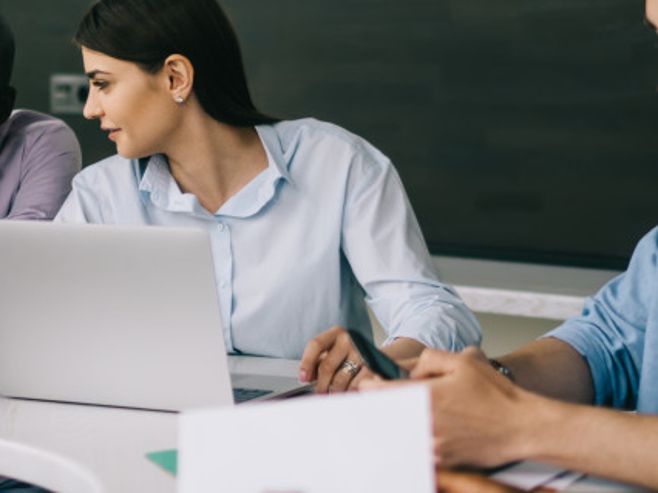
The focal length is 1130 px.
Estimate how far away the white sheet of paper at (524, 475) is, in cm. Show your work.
Edges: (491, 475), (561, 474)
Actual size ≈ 7.1 cm
Size in the image = √((561 − 491)² + (475 − 474)²) = 70 px
Distance from the camera = focal length × actual size ÷ size in the image = 1130 × 7.1 ÷ 70 = 114.6 cm
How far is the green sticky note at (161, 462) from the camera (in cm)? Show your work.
Edges: (145, 457), (177, 457)
Actual size ≈ 3.4 cm
Size in the image = 177 − 145 = 32 px
Distance from the camera = focal length × actual size ÷ size in the image = 1130 × 3.4 ÷ 32 = 120.1 cm
